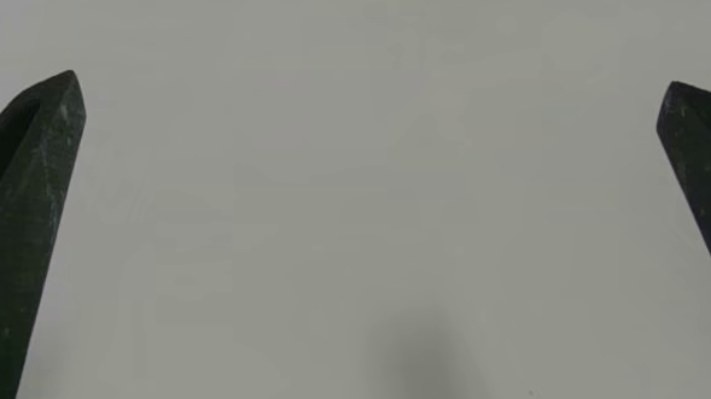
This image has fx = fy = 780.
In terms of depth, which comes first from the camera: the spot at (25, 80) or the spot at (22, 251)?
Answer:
the spot at (22, 251)
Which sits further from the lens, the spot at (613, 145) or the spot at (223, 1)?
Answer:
the spot at (223, 1)
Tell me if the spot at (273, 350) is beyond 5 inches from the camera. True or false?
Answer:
true
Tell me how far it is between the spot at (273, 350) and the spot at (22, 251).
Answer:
5.1 inches
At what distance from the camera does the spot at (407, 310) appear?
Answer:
8.7 inches
